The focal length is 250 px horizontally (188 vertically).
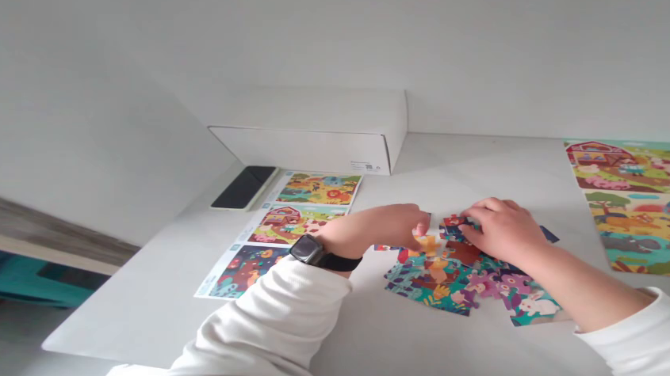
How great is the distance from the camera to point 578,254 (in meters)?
0.29

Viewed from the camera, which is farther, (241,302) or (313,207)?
(313,207)

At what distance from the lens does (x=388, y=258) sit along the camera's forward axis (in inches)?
15.03

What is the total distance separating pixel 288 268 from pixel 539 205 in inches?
17.69

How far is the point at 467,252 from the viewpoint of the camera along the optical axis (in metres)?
0.34

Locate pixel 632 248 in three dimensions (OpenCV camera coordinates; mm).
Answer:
(473, 114, 270)

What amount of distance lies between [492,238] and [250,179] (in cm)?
60.8

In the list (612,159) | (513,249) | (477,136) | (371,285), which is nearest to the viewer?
(513,249)

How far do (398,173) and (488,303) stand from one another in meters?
0.39

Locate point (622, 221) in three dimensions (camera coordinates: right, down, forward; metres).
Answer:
(0.498, 0.063, 0.313)

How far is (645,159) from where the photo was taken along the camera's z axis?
0.42 meters

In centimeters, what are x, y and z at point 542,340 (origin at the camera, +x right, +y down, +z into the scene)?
(24.6, 24.4, 20.7)

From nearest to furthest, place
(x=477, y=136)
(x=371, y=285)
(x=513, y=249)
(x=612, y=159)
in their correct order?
(x=513, y=249), (x=371, y=285), (x=612, y=159), (x=477, y=136)

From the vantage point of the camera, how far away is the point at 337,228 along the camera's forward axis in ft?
0.97

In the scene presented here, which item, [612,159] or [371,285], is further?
[612,159]

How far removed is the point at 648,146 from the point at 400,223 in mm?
694

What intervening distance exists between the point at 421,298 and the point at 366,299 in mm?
82

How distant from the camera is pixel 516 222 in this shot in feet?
0.88

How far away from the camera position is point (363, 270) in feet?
1.24

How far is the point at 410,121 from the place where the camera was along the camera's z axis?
715mm

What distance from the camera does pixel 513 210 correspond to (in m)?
0.29

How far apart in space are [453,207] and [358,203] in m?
0.19
